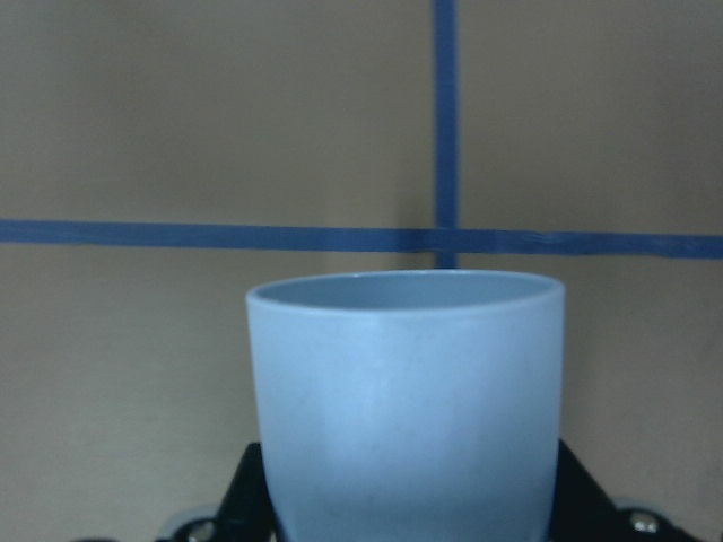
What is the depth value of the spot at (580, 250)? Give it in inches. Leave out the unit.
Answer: 8.6
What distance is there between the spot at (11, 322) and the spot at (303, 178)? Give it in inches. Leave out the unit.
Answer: 5.5
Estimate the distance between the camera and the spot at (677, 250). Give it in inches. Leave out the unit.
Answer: 8.5
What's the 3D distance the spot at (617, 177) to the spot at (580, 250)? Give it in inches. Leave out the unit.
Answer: 1.3
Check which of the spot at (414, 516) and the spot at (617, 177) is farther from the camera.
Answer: spot at (617, 177)
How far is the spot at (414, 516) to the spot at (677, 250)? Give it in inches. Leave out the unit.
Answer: 6.4
